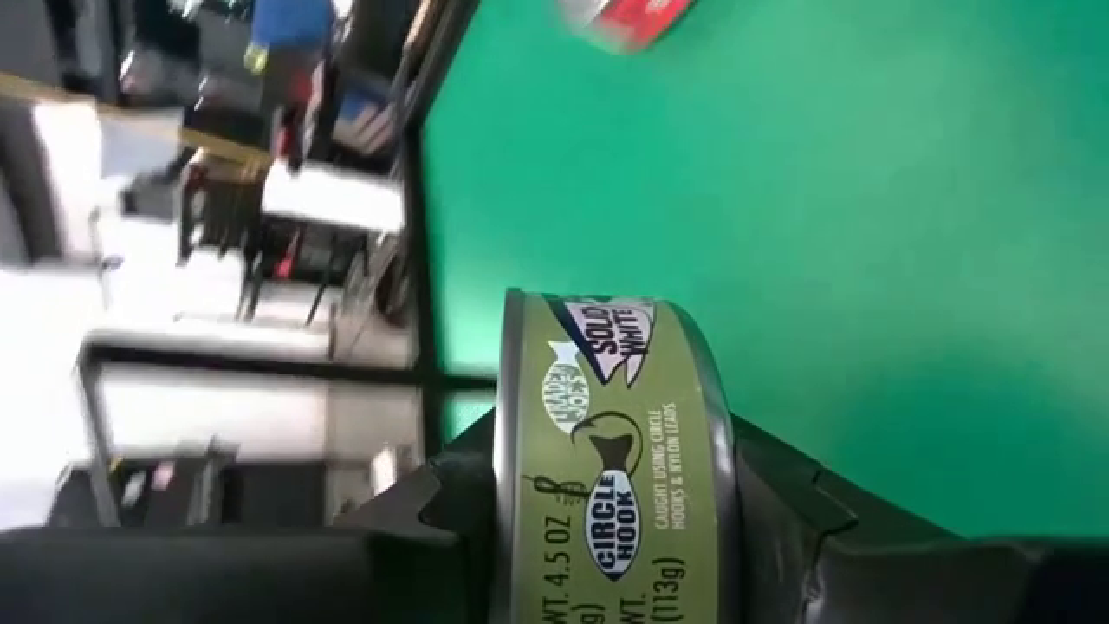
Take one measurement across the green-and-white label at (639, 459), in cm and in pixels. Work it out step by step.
Real span: about 2.6 cm
Opposite edges: (518, 459), (711, 459)
Span in the image = 711 - 518 = 193 px
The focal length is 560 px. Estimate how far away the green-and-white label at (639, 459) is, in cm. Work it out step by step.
Distance = focal length * real span / span in the image = 560 * 2.6 / 193 = 7.5 cm
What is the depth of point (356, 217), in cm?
184.3
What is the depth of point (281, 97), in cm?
215.6
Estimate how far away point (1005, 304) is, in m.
0.122
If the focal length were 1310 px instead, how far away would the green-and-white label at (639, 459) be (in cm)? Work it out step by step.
Distance = focal length * real span / span in the image = 1310 * 2.6 / 193 = 17.6 cm
